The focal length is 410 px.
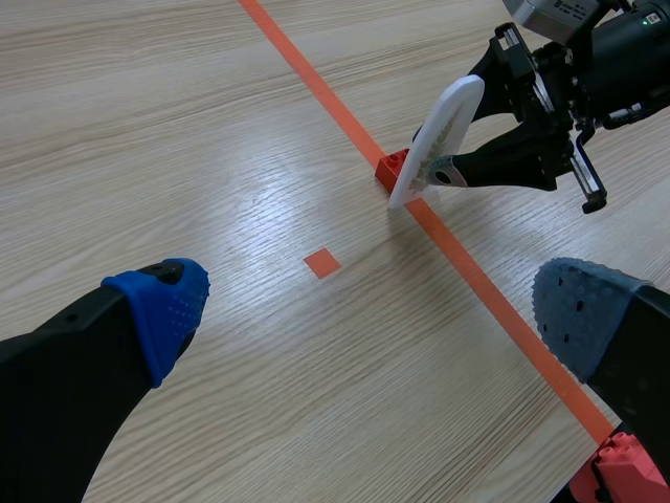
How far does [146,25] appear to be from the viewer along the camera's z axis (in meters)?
0.39

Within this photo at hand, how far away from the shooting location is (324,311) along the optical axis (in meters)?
0.29

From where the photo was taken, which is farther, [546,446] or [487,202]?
[487,202]

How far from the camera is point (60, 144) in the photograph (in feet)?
1.02

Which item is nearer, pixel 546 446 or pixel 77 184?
pixel 546 446

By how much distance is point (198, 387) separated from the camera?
0.25m

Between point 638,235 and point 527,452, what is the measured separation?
241 mm

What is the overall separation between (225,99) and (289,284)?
187mm

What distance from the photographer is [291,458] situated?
23.9 cm

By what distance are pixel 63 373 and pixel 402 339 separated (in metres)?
0.24

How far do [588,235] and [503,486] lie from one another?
232 mm

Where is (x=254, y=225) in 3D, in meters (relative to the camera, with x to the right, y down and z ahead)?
(-0.063, -0.025, 0.308)

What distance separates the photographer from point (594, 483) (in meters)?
0.26

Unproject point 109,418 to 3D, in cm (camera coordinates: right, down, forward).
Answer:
(-4.6, 3.2, 8.1)

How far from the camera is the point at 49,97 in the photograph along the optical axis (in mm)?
328

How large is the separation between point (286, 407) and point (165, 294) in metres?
0.18

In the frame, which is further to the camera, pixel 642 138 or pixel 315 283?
pixel 642 138

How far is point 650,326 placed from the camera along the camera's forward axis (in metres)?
0.07

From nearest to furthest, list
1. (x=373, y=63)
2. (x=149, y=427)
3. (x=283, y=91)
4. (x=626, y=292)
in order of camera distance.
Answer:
1. (x=626, y=292)
2. (x=149, y=427)
3. (x=283, y=91)
4. (x=373, y=63)

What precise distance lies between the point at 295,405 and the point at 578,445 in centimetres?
19.2

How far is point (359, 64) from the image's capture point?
0.42 metres

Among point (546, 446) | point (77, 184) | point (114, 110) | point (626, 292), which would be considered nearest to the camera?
point (626, 292)

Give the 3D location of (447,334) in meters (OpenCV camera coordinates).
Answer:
(0.078, 0.054, 0.295)
